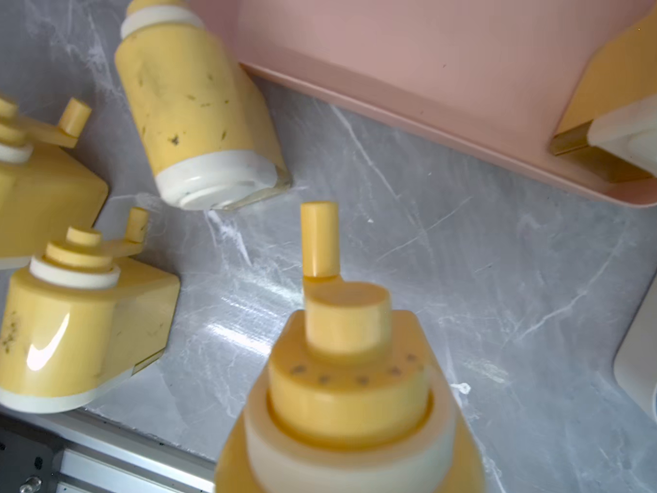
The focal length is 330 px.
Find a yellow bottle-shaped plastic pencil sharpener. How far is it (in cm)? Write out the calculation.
Location: (88, 318)
Opposite edges: (40, 256), (118, 382)
Apparent size = √((118 − 40)² + (382 − 256)²) = 148 px
True size ≈ 7.5 cm
Distance = focal length × true size ÷ apparent size = 330 × 7.5 ÷ 148 = 16.7 cm
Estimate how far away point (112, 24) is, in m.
0.204
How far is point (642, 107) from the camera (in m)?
0.136
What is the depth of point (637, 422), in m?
0.230
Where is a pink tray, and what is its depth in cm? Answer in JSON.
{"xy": [463, 71], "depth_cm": 19.7}
